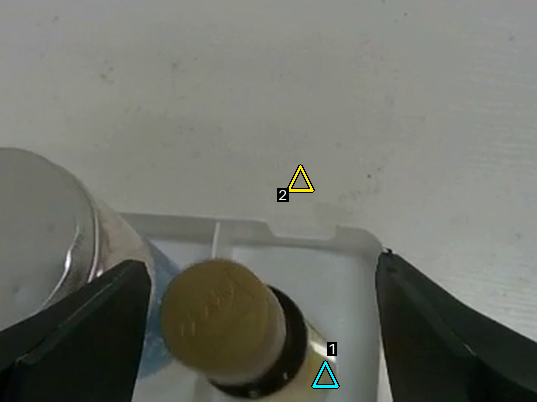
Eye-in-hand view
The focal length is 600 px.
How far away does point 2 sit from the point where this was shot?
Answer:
320mm
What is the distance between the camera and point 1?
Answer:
251mm
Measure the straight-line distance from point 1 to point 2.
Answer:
110mm
